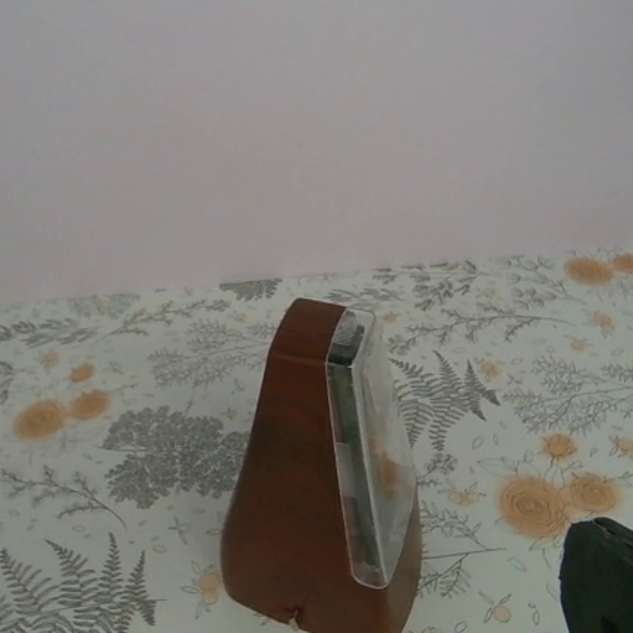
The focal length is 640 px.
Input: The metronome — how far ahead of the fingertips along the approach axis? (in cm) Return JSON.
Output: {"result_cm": 16.1}
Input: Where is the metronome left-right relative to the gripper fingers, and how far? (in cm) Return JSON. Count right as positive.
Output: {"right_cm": 2.8}
